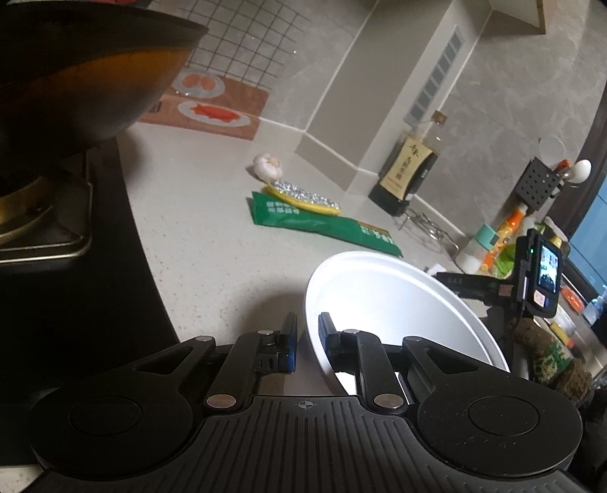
Can you tell how far the point at 132,209 is from the camera?
a: 234 millimeters
b: 453 millimeters
Answer: a: 234 millimeters
I'd like the distance from the camera to the point at 87,262.
a: 153 millimeters
b: 71 millimeters
Answer: a: 153 millimeters
need distance the point at 87,262 to the point at 295,284
a: 304 millimeters
b: 182 millimeters
Answer: b: 182 millimeters
Is the point at 264,319 more than 300 millimeters from where the picture was taken?
a: Yes
b: No
Answer: b: No
Report the depth difference of the point at 321,242 with respect to the point at 295,284.
a: 199 millimeters
b: 94 millimeters
Answer: b: 94 millimeters
The point at 163,197 to the point at 213,454, how far?
a: 154 millimeters
b: 529 millimeters
c: 285 millimeters
Answer: c: 285 millimeters
Which object lies further away from the lens, the point at 163,197 or the point at 213,454?
a: the point at 163,197
b: the point at 213,454
Answer: a: the point at 163,197
